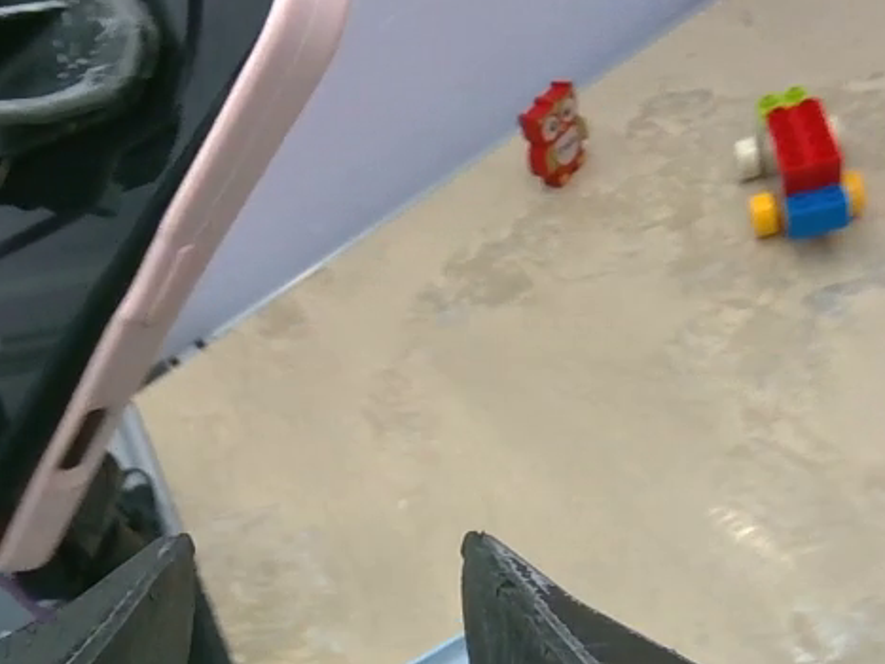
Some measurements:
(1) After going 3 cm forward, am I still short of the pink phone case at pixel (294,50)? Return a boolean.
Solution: true
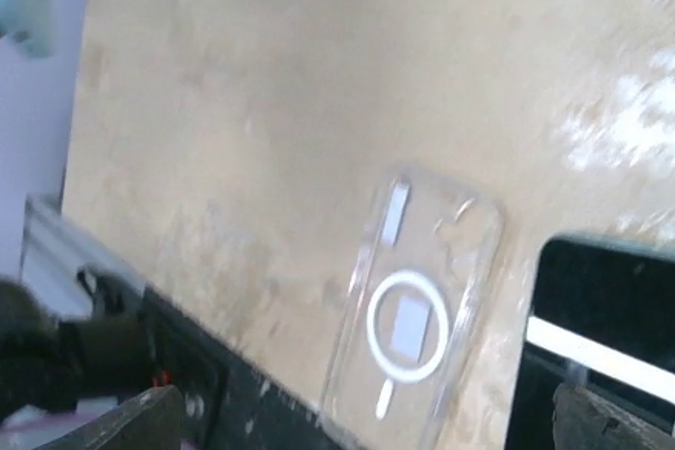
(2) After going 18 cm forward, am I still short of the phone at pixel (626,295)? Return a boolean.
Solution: false
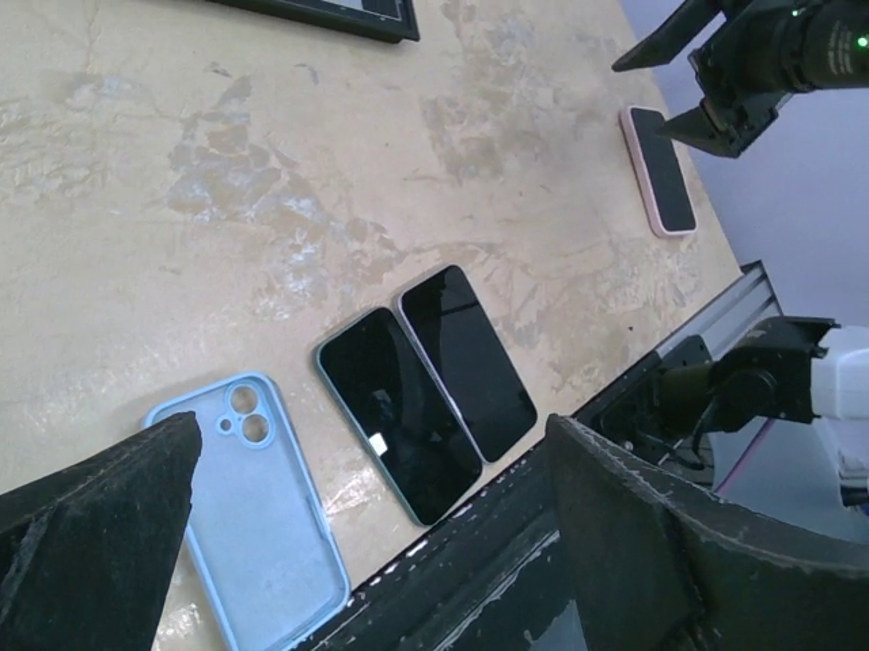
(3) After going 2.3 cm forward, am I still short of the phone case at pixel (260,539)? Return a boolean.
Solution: true
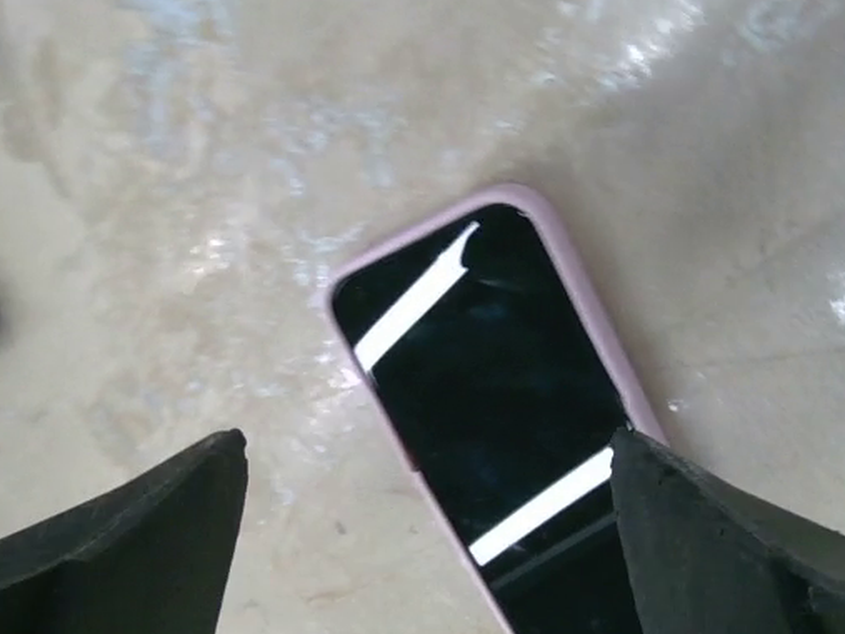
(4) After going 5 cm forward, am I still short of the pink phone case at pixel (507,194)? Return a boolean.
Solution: true
